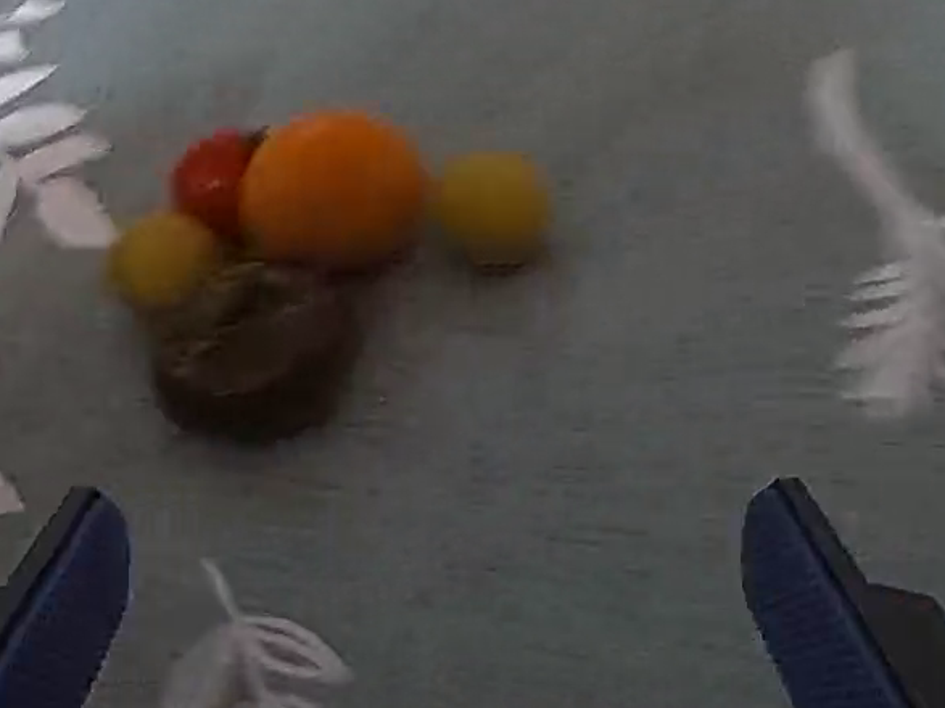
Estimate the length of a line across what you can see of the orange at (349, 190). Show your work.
Physical size ≈ 4.0 cm
Endpoints: (240, 190), (424, 190)
Size in pixels = 424 − 240 = 184 px
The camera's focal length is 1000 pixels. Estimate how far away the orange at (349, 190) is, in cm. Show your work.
Distance = focal length × physical size ÷ size in pixels = 1000 × 4.0 ÷ 184 = 21.7 cm
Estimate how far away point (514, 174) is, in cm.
21.4
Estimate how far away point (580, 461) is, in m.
0.180
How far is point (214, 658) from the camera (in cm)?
16.1
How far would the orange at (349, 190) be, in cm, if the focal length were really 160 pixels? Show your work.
Distance = focal length × physical size ÷ size in pixels = 160 × 4.0 ÷ 184 = 3.5 cm
